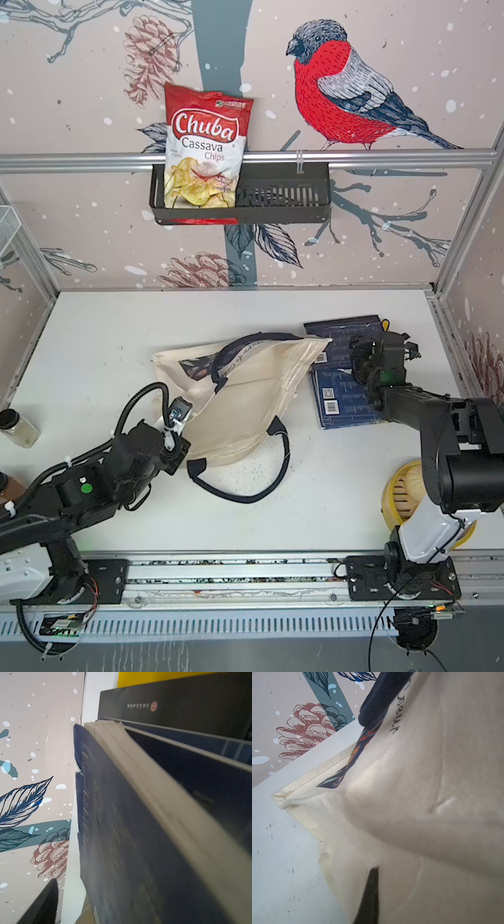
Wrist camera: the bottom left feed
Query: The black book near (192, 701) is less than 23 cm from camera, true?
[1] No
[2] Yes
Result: [2]
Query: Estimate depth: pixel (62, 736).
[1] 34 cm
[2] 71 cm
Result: [1]
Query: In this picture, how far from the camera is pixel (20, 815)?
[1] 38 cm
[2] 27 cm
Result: [1]
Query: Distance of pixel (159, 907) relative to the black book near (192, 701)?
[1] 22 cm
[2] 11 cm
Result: [2]
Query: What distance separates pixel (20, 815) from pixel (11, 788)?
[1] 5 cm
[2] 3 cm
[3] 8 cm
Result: [3]
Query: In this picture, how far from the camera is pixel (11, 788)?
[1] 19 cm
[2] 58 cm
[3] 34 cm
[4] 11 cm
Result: [3]
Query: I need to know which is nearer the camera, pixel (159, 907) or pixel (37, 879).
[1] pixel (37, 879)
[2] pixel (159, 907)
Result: [2]
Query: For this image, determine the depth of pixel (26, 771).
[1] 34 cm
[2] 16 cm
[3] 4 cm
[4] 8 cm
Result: [1]
